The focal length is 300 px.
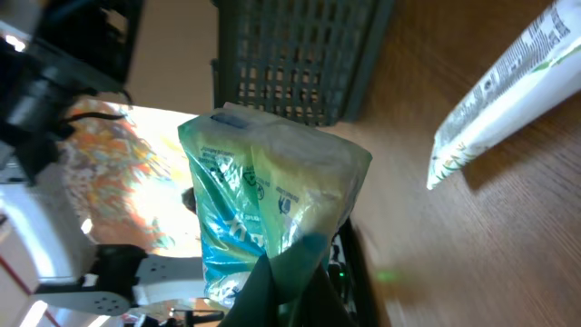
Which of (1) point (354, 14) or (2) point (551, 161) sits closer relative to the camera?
(2) point (551, 161)

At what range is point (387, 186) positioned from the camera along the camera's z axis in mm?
442

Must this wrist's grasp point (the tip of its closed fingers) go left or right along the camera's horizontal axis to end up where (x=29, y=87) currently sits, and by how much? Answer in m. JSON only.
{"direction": "left", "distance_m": 0.246}

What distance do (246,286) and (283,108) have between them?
50.8 cm

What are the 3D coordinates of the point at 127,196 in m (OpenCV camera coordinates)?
(-1.364, 0.292, 2.492)

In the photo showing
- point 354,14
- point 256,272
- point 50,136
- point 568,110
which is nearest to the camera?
point 256,272

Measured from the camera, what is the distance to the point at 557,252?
0.20 m

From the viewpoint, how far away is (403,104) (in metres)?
0.42

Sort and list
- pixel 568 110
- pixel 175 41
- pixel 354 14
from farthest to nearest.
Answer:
1. pixel 175 41
2. pixel 354 14
3. pixel 568 110

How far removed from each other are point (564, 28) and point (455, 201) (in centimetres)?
17.6

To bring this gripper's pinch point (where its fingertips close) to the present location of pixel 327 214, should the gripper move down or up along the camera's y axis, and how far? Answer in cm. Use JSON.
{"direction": "up", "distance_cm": 2.0}

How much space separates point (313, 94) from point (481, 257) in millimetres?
386

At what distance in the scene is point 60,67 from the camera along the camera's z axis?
0.24 meters

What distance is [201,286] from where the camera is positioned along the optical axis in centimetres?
44.5

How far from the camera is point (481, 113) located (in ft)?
0.74

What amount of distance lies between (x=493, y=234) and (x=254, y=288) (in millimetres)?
260

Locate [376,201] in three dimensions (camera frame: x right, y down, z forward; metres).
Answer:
(0.143, 0.063, 0.475)

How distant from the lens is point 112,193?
2.46m

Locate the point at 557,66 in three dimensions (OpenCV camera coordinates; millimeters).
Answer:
(162, -57, 175)

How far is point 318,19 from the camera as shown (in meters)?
0.46

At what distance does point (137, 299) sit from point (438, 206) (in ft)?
1.43

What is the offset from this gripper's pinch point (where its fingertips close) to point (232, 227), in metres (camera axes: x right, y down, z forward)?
(-0.020, -0.011, 0.014)

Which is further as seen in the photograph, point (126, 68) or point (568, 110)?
point (126, 68)

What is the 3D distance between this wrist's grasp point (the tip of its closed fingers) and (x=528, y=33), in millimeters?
219

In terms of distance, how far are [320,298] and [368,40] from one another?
523mm

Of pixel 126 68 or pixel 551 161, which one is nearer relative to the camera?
pixel 551 161

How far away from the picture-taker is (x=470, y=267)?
27.0cm
